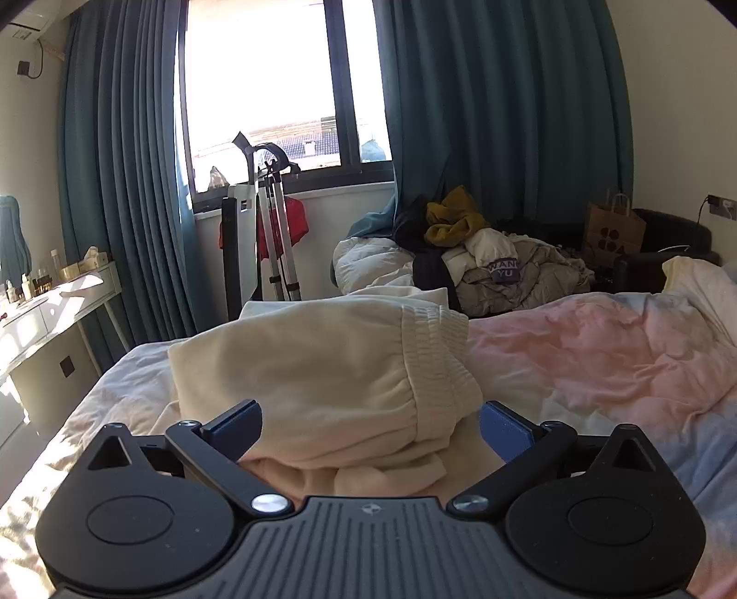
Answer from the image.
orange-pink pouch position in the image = not visible
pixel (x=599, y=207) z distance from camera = 4 ft
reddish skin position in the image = not in the image
